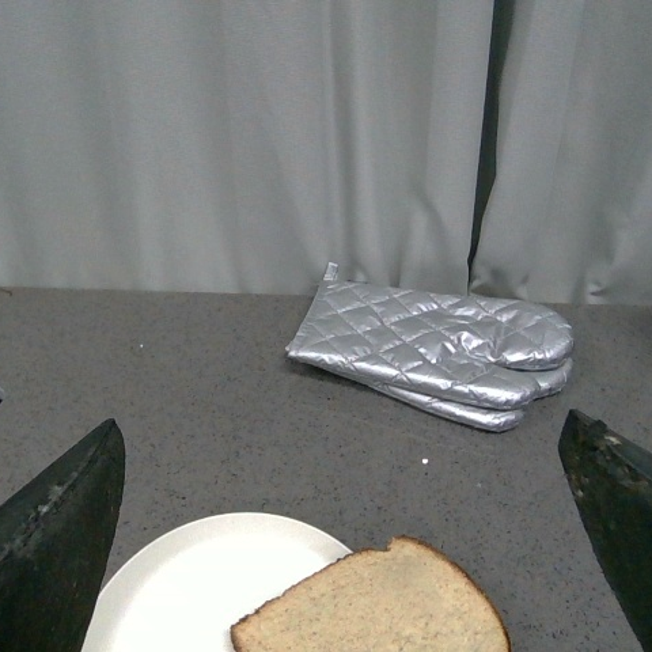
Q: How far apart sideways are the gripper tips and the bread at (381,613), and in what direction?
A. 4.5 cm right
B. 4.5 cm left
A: A. 4.5 cm right
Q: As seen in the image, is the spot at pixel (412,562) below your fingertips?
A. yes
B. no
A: A. yes
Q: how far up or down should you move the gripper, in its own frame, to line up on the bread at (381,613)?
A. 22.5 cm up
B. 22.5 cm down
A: B. 22.5 cm down
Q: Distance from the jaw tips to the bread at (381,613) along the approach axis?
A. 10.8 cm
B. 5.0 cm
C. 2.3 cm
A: A. 10.8 cm
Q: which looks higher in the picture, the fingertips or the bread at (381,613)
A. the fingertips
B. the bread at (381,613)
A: A. the fingertips
